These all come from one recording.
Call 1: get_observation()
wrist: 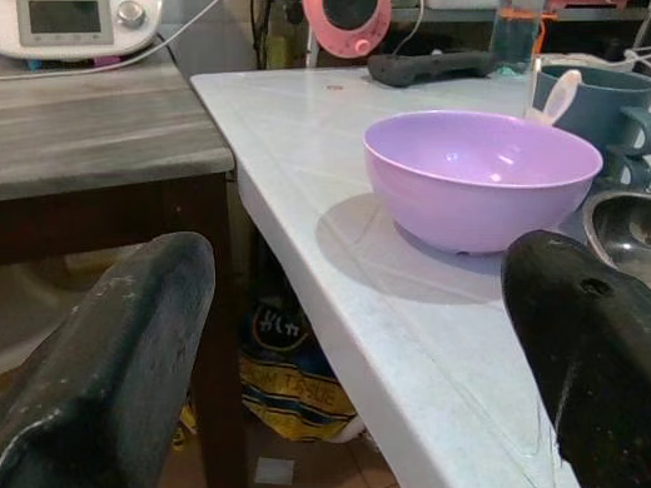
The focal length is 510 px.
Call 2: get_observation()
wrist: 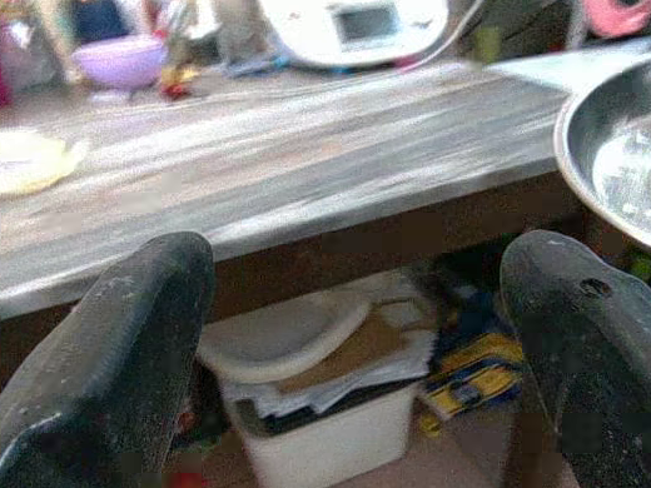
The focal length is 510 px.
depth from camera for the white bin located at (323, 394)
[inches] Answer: 31.4 inches
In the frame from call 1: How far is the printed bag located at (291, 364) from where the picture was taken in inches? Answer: 35.6 inches
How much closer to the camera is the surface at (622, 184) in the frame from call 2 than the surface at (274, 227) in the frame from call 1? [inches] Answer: 5.5 inches
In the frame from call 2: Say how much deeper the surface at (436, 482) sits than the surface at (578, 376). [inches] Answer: 33.2 inches
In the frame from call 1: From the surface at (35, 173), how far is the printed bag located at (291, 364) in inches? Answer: 23.5 inches
